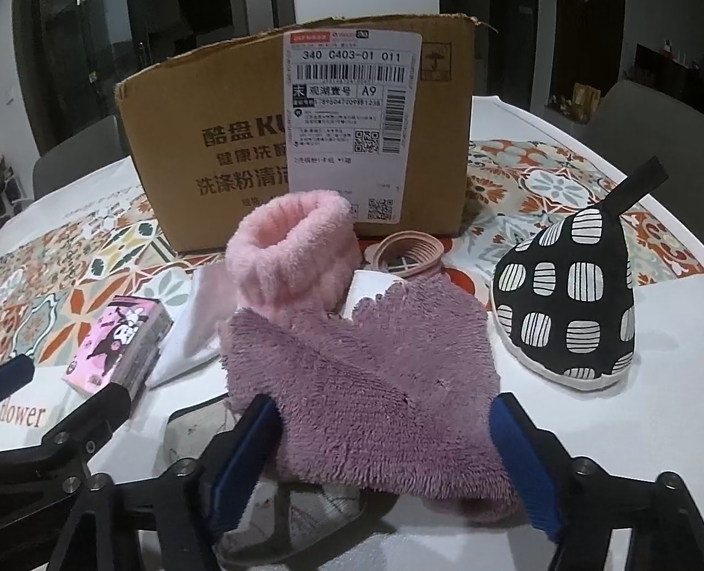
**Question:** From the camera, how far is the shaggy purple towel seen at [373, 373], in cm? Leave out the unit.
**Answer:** 12.7

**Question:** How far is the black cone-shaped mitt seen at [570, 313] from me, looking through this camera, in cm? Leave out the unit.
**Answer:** 12.4

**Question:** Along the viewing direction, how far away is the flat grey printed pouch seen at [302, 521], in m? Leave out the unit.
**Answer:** 0.091

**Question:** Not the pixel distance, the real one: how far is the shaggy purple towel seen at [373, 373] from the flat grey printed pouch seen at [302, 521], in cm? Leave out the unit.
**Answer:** 6.2

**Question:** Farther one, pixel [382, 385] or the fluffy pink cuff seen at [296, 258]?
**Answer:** fluffy pink cuff seen at [296, 258]

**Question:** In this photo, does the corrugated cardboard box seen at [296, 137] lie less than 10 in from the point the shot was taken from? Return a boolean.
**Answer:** True

